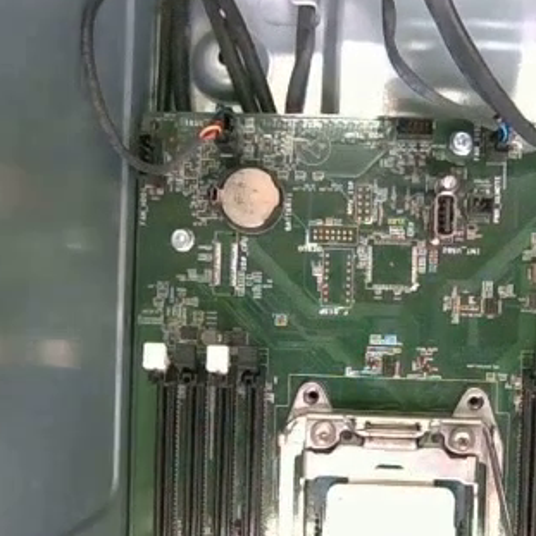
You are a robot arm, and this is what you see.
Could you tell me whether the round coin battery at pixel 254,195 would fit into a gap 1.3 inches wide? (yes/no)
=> Yes
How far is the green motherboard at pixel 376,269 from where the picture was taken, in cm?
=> The depth is 23.4 centimetres.
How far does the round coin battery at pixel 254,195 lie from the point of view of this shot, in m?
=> Looks like 0.229 metres.
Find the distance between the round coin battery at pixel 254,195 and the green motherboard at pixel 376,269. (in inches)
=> The distance is about 1.9 inches.
